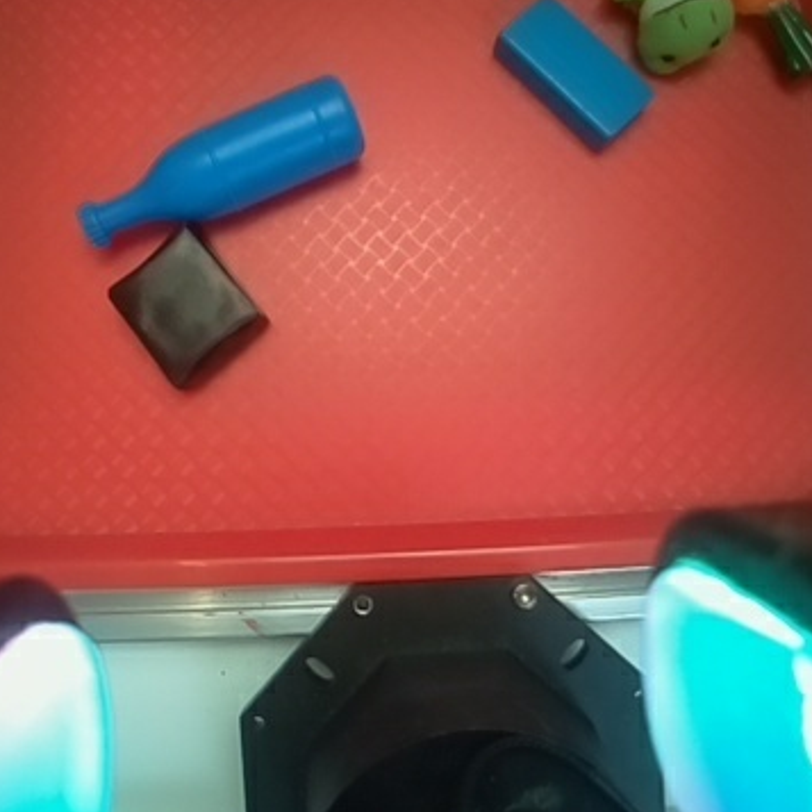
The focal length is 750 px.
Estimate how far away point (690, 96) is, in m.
0.30
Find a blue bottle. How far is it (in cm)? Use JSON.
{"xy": [230, 162], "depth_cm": 27.7}
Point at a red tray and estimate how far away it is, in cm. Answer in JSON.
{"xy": [374, 542], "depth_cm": 28.1}
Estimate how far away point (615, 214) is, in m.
0.30
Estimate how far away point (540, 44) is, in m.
0.29
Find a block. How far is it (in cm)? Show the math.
Pixel: (574, 71)
Opposite edges: (516, 19), (630, 124)
Size in pixels = sqrt((630 - 516)^2 + (124 - 19)^2) = 155 px
Real size ≈ 6.1 cm
Depth = focal length * real size / size in pixels = 750 * 6.1 / 155 = 29.5 cm
